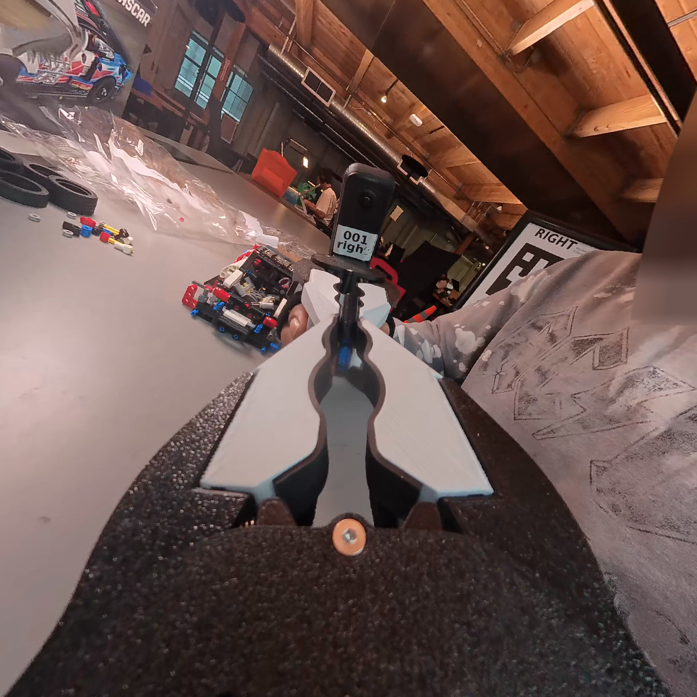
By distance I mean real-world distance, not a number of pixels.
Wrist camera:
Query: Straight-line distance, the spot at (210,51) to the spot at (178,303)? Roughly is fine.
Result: About 5.8 metres.
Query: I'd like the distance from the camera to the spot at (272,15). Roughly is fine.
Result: About 4.8 metres.
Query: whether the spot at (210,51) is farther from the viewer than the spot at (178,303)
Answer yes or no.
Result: Yes.
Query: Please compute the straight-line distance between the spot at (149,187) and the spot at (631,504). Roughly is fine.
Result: About 0.7 metres.
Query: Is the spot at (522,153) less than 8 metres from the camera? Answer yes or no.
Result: Yes.
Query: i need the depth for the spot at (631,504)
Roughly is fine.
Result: About 0.2 metres.
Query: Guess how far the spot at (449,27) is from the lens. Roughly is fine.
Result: About 3.0 metres.
